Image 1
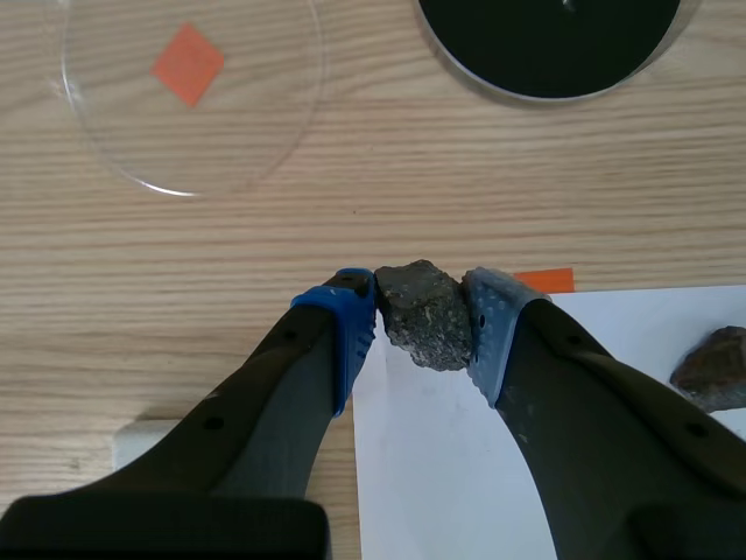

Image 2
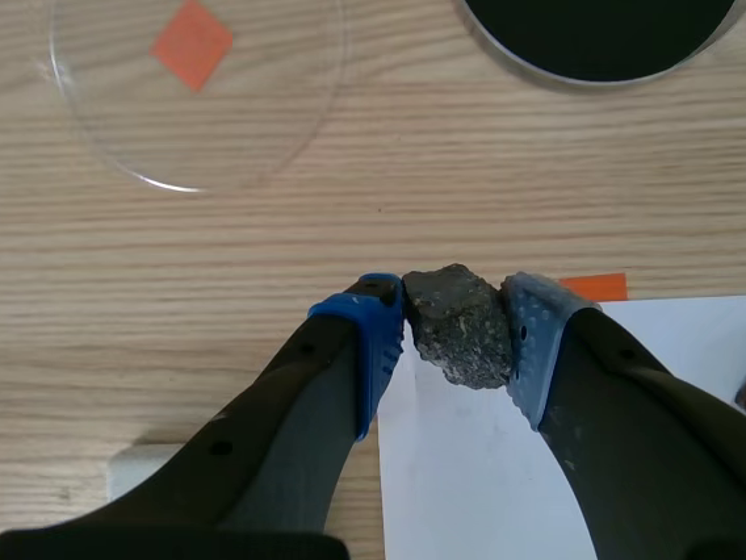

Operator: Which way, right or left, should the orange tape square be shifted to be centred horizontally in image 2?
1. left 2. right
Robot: 2
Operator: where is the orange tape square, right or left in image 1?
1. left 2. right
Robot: 1
